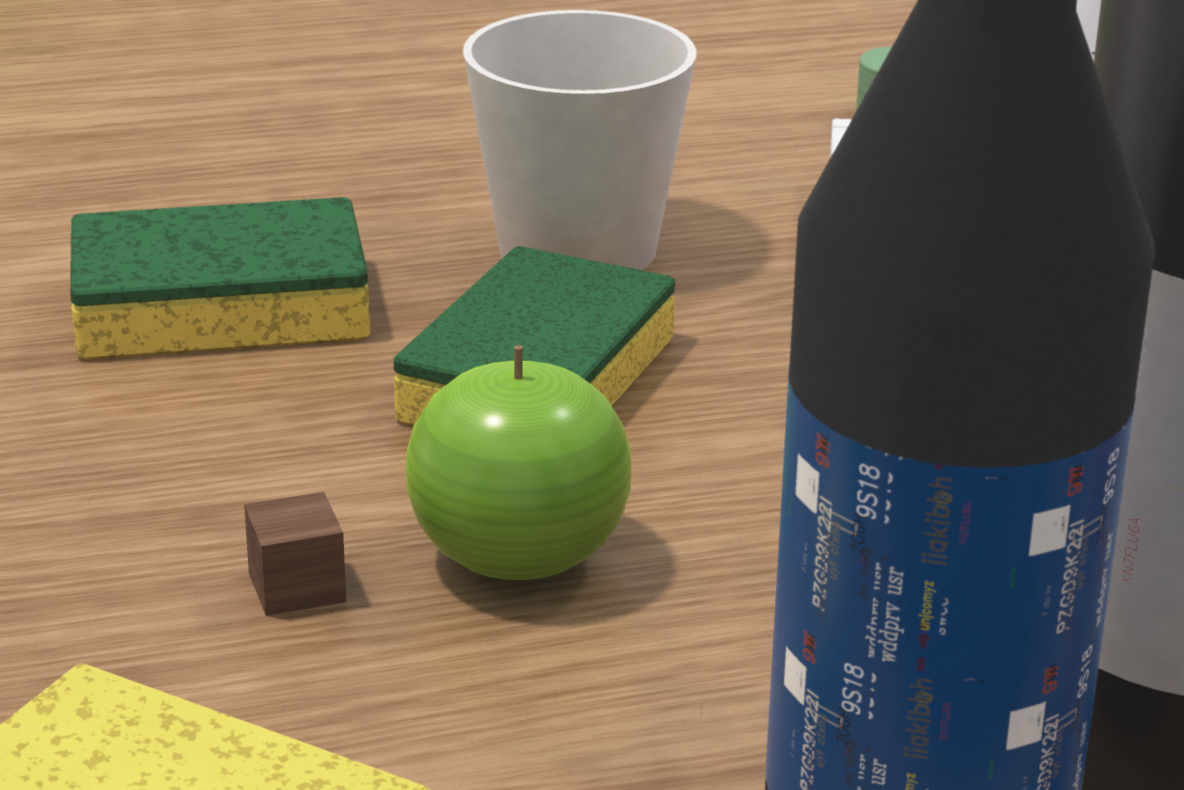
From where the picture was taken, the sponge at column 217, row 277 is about 853 millimeters away.
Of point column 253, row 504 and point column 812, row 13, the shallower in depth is point column 253, row 504.
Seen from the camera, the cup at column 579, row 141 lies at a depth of 877 millimeters.
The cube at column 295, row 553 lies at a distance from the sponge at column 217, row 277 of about 174 millimeters.
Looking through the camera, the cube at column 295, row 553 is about 711 millimeters away.
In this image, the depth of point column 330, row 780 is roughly 583 millimeters.
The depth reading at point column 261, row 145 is 1028 millimeters.
